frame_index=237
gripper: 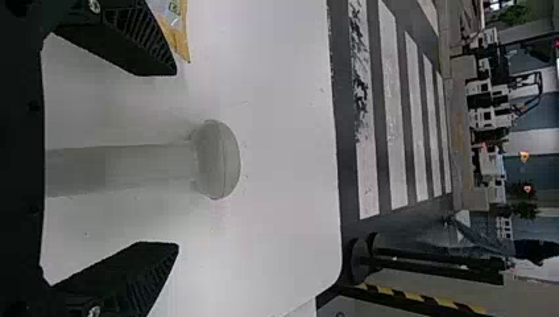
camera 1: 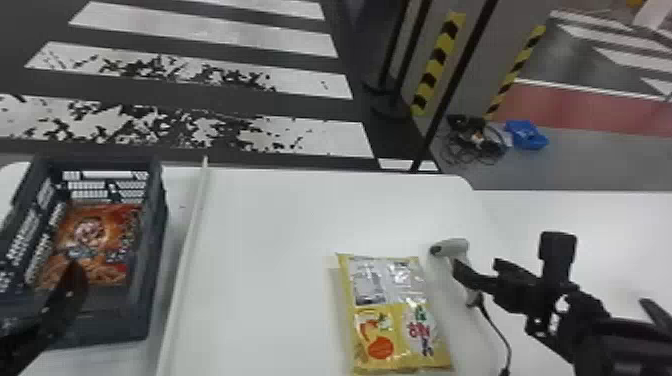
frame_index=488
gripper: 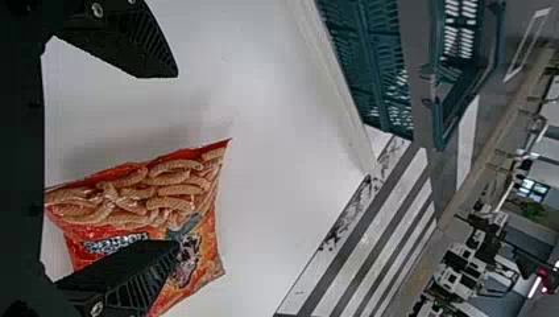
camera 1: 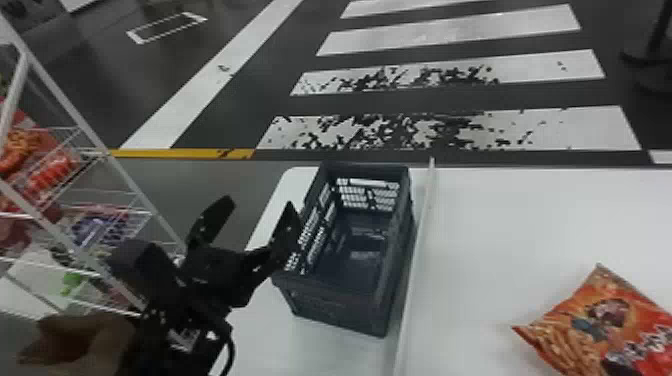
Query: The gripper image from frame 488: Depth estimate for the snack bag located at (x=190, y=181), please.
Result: 1 ft
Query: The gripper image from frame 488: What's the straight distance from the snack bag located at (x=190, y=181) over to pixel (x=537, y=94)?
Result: 30 ft
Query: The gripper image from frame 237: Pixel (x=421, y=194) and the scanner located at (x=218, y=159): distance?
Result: 13 ft
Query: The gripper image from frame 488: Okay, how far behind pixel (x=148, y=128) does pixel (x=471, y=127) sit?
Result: 14 ft
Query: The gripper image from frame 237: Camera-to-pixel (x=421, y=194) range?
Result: 12 ft
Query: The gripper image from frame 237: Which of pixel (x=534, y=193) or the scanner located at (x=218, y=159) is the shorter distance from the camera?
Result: The scanner located at (x=218, y=159)
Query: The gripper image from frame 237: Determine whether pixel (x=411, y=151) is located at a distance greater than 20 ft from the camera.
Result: No
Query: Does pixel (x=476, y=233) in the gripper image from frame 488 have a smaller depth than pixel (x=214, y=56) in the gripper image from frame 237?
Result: No
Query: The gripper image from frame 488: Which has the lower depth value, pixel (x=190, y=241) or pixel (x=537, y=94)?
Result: Pixel (x=190, y=241)
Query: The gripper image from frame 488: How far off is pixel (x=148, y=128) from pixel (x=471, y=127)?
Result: 17 ft
